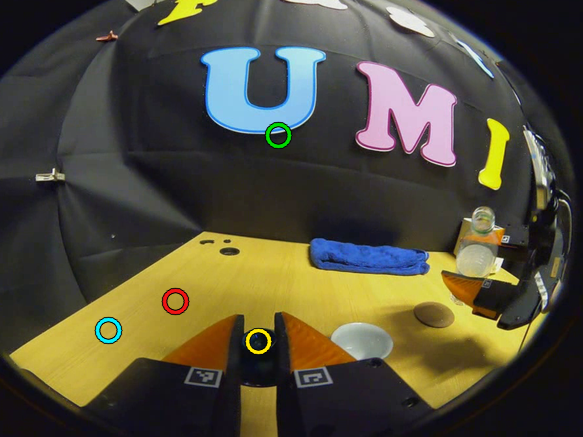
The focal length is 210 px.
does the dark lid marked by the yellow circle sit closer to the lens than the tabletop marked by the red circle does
yep
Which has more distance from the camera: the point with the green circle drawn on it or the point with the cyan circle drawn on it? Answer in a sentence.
As for the point with the cyan circle drawn on it and the point with the green circle drawn on it, the farther away is the point with the green circle drawn on it.
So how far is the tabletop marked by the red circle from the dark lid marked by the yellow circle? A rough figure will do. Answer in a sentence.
In the real scene, the tabletop marked by the red circle and the dark lid marked by the yellow circle are separated by 26 cm, point to point.
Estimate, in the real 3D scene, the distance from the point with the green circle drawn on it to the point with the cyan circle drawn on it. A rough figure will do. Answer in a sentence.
The segment joining the point with the green circle drawn on it and the point with the cyan circle drawn on it has a length of 58 cm.
